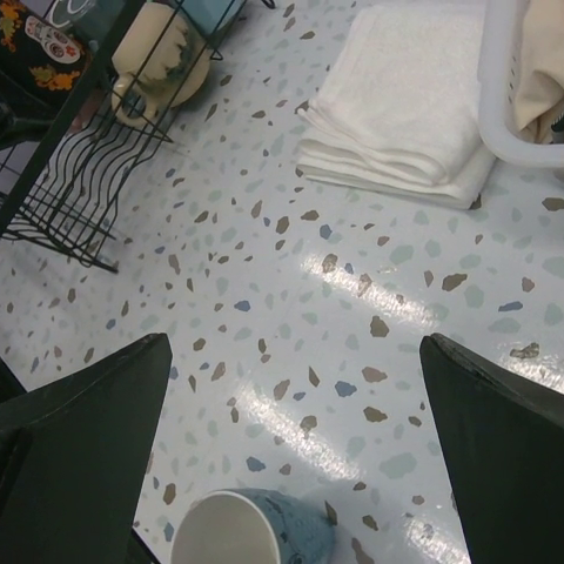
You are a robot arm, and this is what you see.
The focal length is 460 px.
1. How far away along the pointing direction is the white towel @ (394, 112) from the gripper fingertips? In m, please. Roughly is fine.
About 0.29 metres along the axis.
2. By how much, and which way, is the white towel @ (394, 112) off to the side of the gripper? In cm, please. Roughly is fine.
8 centimetres right.
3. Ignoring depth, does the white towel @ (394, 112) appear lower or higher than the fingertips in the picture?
The white towel @ (394, 112) is higher in the picture.
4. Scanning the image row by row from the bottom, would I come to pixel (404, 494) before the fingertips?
Yes.
